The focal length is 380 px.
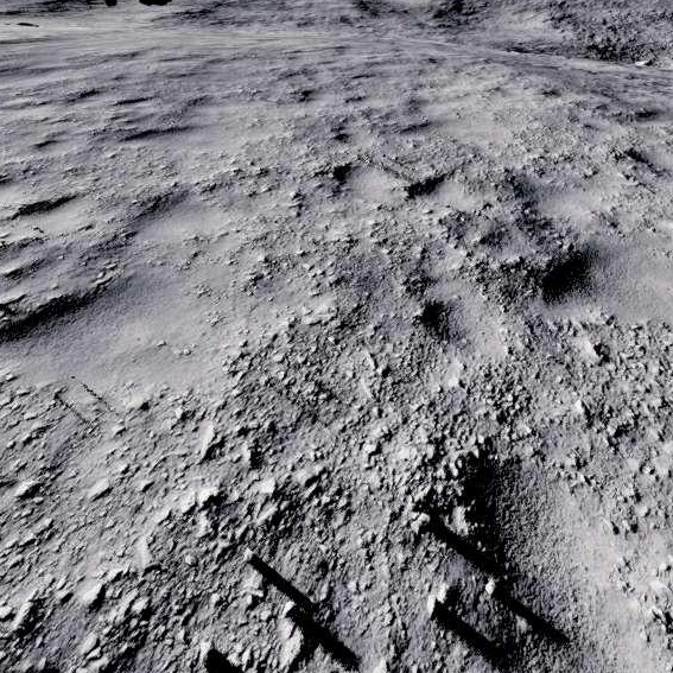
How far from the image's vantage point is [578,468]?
6.56ft

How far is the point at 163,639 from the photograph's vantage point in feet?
4.81

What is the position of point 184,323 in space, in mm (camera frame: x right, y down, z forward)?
(-1097, -96, 2724)

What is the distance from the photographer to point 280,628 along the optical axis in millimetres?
1498

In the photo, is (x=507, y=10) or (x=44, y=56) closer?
(x=44, y=56)

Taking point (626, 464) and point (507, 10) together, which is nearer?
point (626, 464)

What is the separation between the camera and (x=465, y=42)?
5053 centimetres

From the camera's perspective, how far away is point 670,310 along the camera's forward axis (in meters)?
2.93

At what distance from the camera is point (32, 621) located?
4.90 ft

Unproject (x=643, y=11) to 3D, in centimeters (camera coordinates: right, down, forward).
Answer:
(5451, -5780, 6761)

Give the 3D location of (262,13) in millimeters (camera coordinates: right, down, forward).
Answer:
(-11679, -51019, 59590)

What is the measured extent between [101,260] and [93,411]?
1652 millimetres

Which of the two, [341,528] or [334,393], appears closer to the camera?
[341,528]

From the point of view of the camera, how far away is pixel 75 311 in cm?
278

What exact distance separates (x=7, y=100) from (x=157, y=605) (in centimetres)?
907

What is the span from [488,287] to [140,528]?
285 centimetres

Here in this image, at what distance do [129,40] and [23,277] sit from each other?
13.5 metres

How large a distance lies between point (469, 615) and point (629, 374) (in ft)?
6.11

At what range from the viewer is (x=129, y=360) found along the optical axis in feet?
8.08

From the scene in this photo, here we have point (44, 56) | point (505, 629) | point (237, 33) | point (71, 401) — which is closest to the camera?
point (505, 629)

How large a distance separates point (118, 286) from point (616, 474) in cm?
353

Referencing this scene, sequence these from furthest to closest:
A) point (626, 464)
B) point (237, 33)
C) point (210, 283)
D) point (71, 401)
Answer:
1. point (237, 33)
2. point (210, 283)
3. point (71, 401)
4. point (626, 464)

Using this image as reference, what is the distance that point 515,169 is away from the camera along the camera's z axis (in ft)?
16.2
